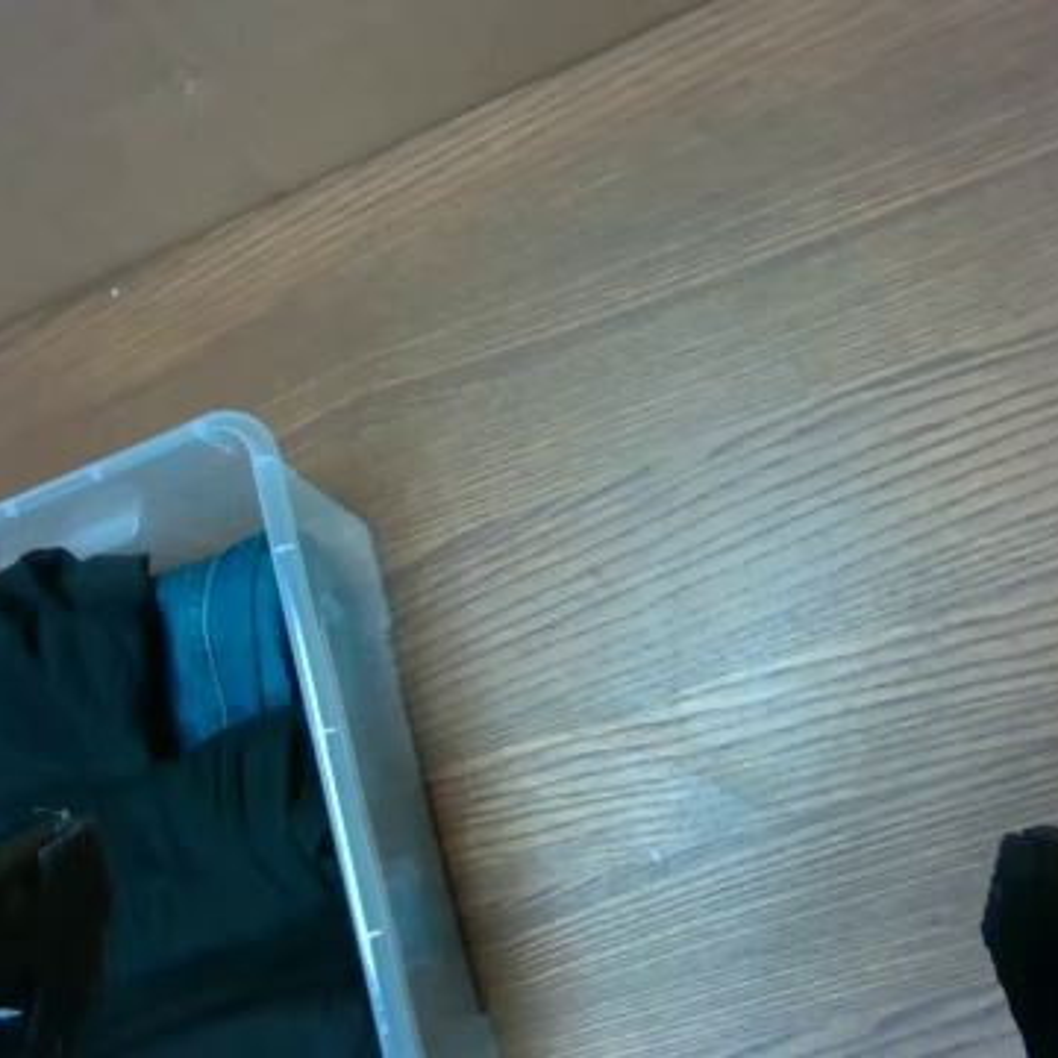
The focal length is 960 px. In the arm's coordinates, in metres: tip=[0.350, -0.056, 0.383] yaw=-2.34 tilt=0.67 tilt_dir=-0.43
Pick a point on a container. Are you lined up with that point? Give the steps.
Container: at (192, 489)
Where the gripper would land, going straight down: (751, 747)
Gap right in the image ≈ -0.258 m
Gap up in the image ≈ 0.122 m
Image right, in the arm's axes = (cos(yaw), sin(yaw)) = (cos(-2.34), sin(-2.34)) = (-0.696, -0.718)
Image up, in the arm's axes = (-sin(yaw), cos(yaw)) = (0.718, -0.696)
Move = gap right × image right + gap up × image up = -0.258 × (-0.696, -0.718) + 0.122 × (0.718, -0.696) = (0.267, 0.100) m
Target = tip + move = (0.350, -0.056) + (0.267, 0.100) = (0.617, 0.044) m
Distance to move = √(0.267² + 0.100²) = 0.285 m
Lined up (within 0.02 m)? 0.285 ≥ 0.02, so no
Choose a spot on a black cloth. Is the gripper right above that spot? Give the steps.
Black cloth: at (233, 965)
Where the gripper would land, going straight down: (751, 747)
Gap right in the image ≈ -0.216 m
Gap up in the image ≈ -0.093 m
Image right, in the arm's axes = (cos(yaw), sin(yaw)) = (cos(-2.34), sin(-2.34)) = (-0.696, -0.718)
Image up, in the arm's axes = (-sin(yaw), cos(yaw)) = (0.718, -0.696)
Move = gap right × image right + gap up × image up = -0.216 × (-0.696, -0.718) + (-0.093) × (0.718, -0.696) = (0.084, 0.220) m
Target = tip + move = (0.350, -0.056) + (0.084, 0.220) = (0.434, 0.164) m
Distance to move = √(0.084² + 0.220²) = 0.235 m
Lined up (within 0.02 m)? 0.235 ≥ 0.02, so no
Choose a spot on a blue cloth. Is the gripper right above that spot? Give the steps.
Blue cloth: at (218, 598)
Where the gripper would land, going straight down: (751, 747)
Gap right in the image ≈ -0.251 m
Gap up in the image ≈ 0.070 m
Image right, in the arm's axes = (cos(yaw), sin(yaw)) = (cos(-2.34), sin(-2.34)) = (-0.696, -0.718)
Image up, in the arm's axes = (-sin(yaw), cos(yaw)) = (0.718, -0.696)
Move = gap right × image right + gap up × image up = -0.251 × (-0.696, -0.718) + 0.070 × (0.718, -0.696) = (0.225, 0.131) m
Target = tip + move = (0.350, -0.056) + (0.225, 0.131) = (0.575, 0.075) m
Distance to move = √(0.225² + 0.131²) = 0.260 m
Lined up (within 0.02 m)? 0.260 ≥ 0.02, so no
